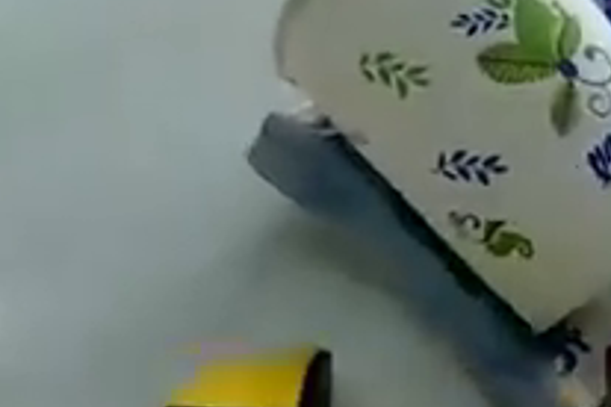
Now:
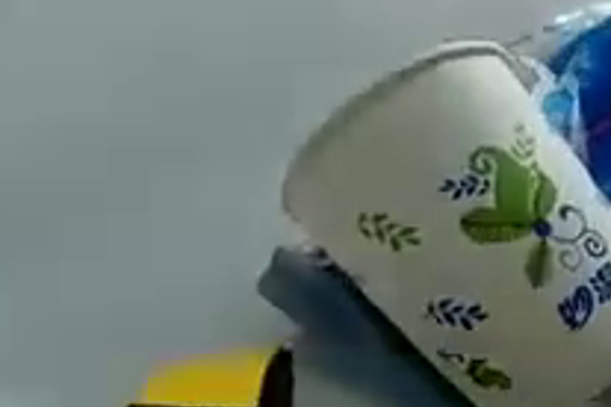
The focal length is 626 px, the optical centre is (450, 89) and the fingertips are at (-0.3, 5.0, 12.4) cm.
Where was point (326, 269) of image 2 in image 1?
[326, 139]
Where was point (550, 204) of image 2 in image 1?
[575, 45]
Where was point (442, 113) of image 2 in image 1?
out of view
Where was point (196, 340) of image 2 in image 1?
[183, 236]
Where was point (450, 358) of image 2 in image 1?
[463, 223]
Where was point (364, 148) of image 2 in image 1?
out of view
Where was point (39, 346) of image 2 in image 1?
[18, 249]
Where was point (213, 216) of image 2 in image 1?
[201, 101]
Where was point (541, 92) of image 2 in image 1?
out of view
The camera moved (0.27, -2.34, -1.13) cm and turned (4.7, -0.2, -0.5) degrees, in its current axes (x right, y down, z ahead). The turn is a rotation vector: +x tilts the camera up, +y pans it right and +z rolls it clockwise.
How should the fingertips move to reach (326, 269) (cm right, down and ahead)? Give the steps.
Same point in image 1: (326, 139)
Lens distortion: too large to triangulate
Depth ≈ 16.0 cm
Right of the camera ≈ -3.3 cm
Down from the camera ≈ 4.8 cm
Offset = (right, down, depth) - fingertips = (-3.3, 4.8, 16.0) - (-0.3, 5.0, 12.4) = (-3.0, -0.2, 3.6) cm
Between the fingers? no
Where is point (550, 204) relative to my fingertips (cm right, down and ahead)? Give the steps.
Same point in image 1: (575, 45)
Lens distortion: small
With the camera's turn undone = (575, 45) rotated by (-4.7, 0.2, 0.5) degrees = (577, 98)
Parallax in y = 98 - 204 = -106 px
Pixels from centre = 98 - 89 = 9 px
Depth = (focal length · move down - pixels from centre · move ahead) / parallax = (626 · (-2.34) - 9 · (-1.13)) / (-106) = (-1464.84 - (-10.17)) / (-106) = -1454.67 / (-106) = 13.7 cm
Right of the camera = (x - centre x) · depth / focal length = (550 - 450) · 13.7 / 626 = 2.2 cm
Down from the camera = (y - centre y) · depth / focal length = (204 - 89) · 13.7 / 626 = 2.5 cm
Offset = (right, down, depth) - fingertips = (2.2, 2.5, 13.7) - (-0.3, 5.0, 12.4) = (2.5, -2.5, 1.3) cm
Between the fingers? no
